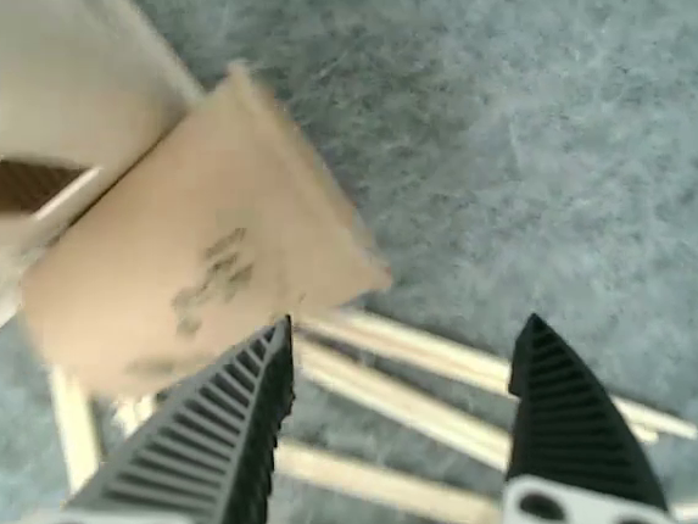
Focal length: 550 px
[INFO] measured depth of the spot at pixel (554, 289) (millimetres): 185
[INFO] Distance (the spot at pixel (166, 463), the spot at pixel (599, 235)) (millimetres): 152
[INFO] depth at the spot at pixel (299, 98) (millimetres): 180
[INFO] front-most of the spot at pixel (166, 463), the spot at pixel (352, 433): spot at pixel (166, 463)
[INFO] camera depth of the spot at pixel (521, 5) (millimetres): 171
